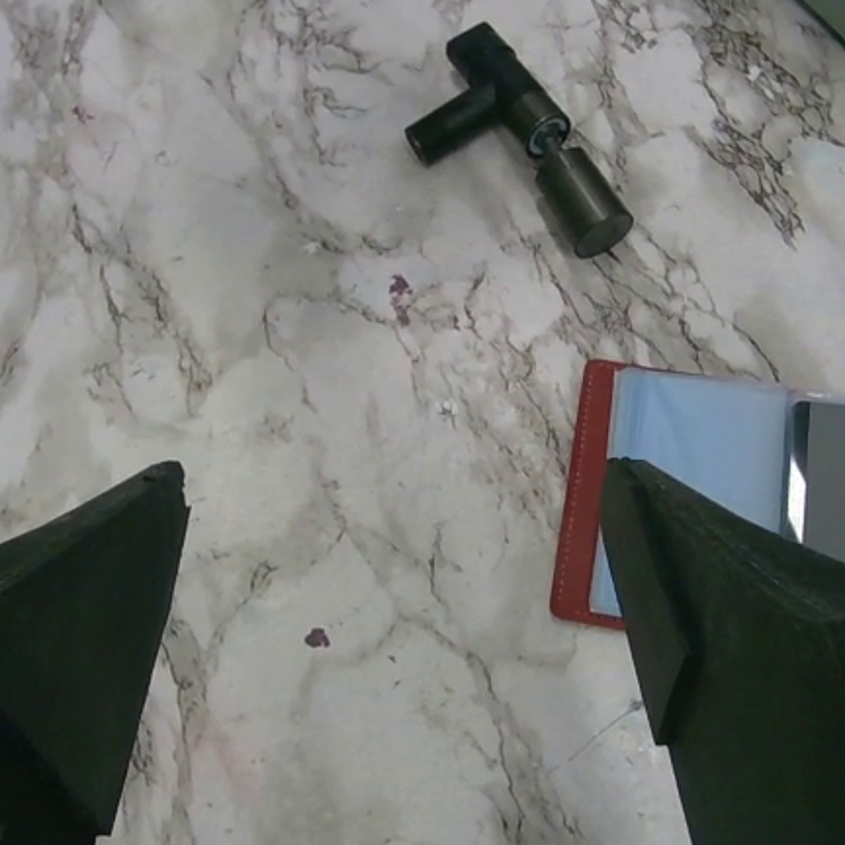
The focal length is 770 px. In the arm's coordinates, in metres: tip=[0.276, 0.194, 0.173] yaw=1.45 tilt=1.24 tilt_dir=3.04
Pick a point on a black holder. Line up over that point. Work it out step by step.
Black holder: pixel (505, 96)
Where the gripper would land: (448, 578)
Offset right in the image ~ 0.032 m
Offset up in the image ~ 0.203 m
Image right, in the arm's axes = (cos(yaw), sin(yaw)) = (cos(1.45), sin(1.45)) = (0.121, 0.993)
Image up, in the arm's axes = (-sin(yaw), cos(yaw)) = (-0.993, 0.121)
Move = offset right * image right + offset up * image up = 0.032 * (0.121, 0.993) + 0.203 * (-0.993, 0.121) = (-0.198, 0.056) m
Goal = tip + move = (0.276, 0.194) + (-0.198, 0.056) = (0.078, 0.250) m
Distance to move = sqrt((-0.198)**2 + 0.056**2) = 0.206 m
Lined up to begin with (within 0.02 m)? 0.206 >= 0.02, so no
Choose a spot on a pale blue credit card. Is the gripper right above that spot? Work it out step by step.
Pale blue credit card: pixel (714, 433)
Where the gripper would land: (448, 578)
Offset right in the image ~ 0.104 m
Offset up in the image ~ 0.050 m
Image right, in the arm's axes = (cos(yaw), sin(yaw)) = (cos(1.45), sin(1.45)) = (0.121, 0.993)
Image up, in the arm's axes = (-sin(yaw), cos(yaw)) = (-0.993, 0.121)
Move = offset right * image right + offset up * image up = 0.104 * (0.121, 0.993) + 0.050 * (-0.993, 0.121) = (-0.037, 0.109) m
Goal = tip + move = (0.276, 0.194) + (-0.037, 0.109) = (0.239, 0.303) m
Distance to move = sqrt((-0.037)**2 + 0.109**2) = 0.115 m
Lined up (within 0.02 m)? 0.115 >= 0.02, so no
